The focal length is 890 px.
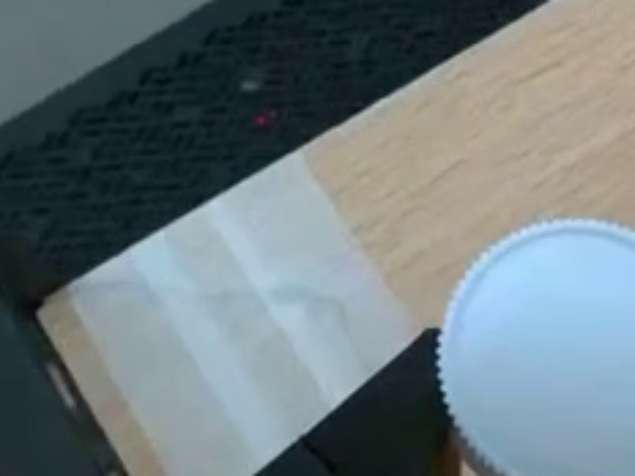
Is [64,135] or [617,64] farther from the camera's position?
[64,135]

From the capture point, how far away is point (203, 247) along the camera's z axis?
0.499ft

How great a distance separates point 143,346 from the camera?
0.490ft

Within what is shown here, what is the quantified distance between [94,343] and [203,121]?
485 millimetres

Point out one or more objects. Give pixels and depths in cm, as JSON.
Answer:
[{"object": "orange bottle", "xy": [578, 365], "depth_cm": 8.1}]

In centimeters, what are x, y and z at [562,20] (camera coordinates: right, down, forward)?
(4.5, -4.0, 15.6)

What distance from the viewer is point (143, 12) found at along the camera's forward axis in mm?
1329

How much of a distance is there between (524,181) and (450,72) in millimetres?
25

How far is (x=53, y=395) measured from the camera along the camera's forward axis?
4.64 inches

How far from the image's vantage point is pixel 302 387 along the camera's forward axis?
0.143 m

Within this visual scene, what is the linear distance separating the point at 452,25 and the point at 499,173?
49.0cm

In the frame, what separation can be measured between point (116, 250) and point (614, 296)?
1.792 feet

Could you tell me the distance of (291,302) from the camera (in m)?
0.147

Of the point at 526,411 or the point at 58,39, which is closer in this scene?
the point at 526,411

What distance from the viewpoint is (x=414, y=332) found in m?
0.143

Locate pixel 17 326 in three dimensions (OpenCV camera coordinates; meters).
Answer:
(-0.037, 0.011, 0.121)

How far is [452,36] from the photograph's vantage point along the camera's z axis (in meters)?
0.611

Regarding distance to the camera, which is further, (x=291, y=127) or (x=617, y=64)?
(x=291, y=127)
